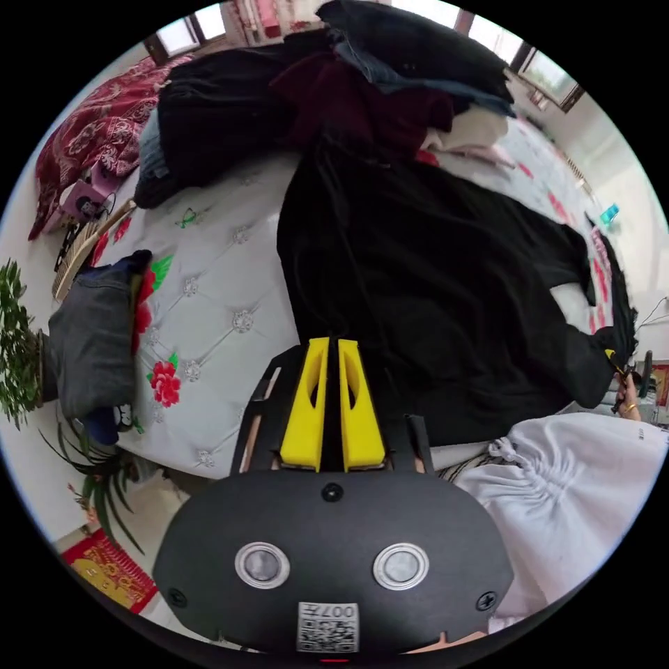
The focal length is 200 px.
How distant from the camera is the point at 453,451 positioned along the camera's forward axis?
245mm

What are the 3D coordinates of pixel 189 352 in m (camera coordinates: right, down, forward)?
(-0.232, 0.023, 0.258)

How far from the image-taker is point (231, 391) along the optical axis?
25.3 centimetres

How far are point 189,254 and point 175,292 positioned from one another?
0.071 metres

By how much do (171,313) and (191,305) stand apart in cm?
4.7

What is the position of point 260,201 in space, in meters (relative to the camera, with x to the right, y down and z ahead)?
(-0.133, -0.240, 0.277)

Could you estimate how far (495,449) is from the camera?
0.236m

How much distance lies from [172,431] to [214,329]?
198 mm

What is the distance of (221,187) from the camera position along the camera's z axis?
0.280 meters

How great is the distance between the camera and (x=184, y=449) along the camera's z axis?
0.239 meters

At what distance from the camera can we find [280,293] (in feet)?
0.870

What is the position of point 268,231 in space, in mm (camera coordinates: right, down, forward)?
(-108, -169, 272)

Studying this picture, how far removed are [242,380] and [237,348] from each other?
4.5cm

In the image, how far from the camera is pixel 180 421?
0.800ft

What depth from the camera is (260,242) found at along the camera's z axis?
271 mm

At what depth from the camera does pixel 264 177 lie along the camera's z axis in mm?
281

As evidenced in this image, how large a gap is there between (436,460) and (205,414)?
364 mm

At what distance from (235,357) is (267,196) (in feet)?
0.909
